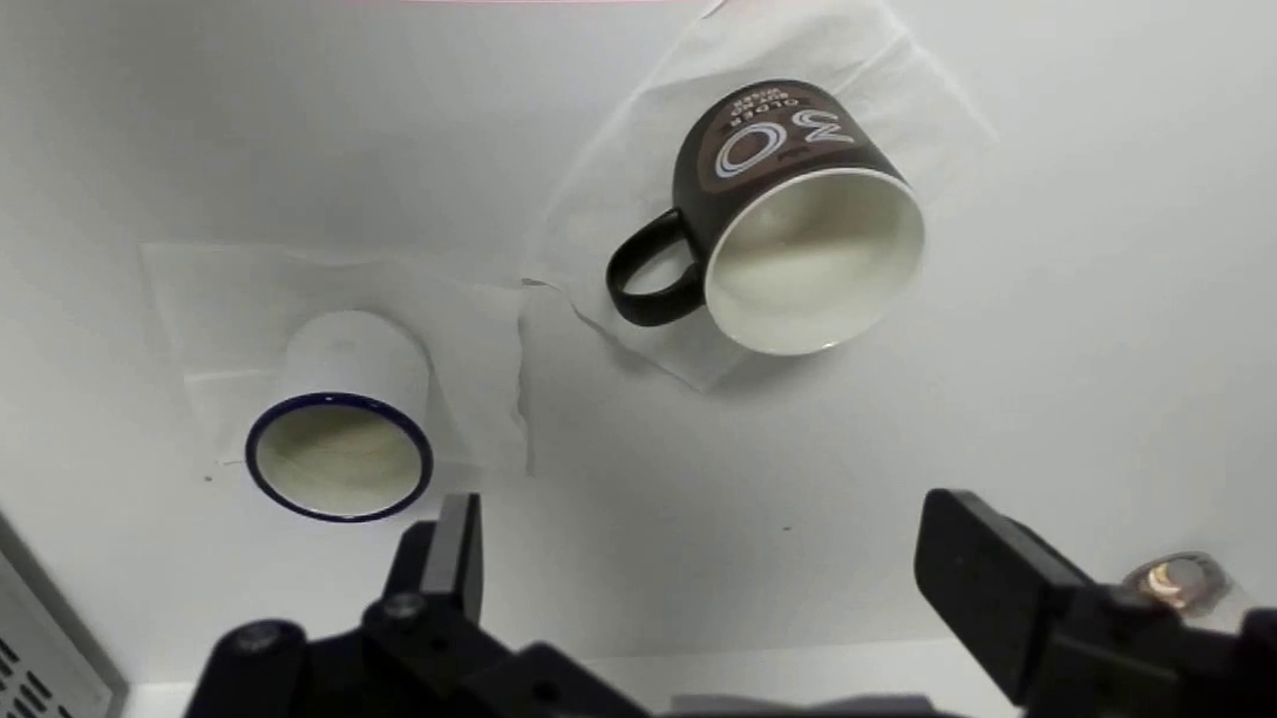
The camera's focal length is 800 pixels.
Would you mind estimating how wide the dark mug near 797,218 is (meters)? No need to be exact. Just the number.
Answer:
0.11
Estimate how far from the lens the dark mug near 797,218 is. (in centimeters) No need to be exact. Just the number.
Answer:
40
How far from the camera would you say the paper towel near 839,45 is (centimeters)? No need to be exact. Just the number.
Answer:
35
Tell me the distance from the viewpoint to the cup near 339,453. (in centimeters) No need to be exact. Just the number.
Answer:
45
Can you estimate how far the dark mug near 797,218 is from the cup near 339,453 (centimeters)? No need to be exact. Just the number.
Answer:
27
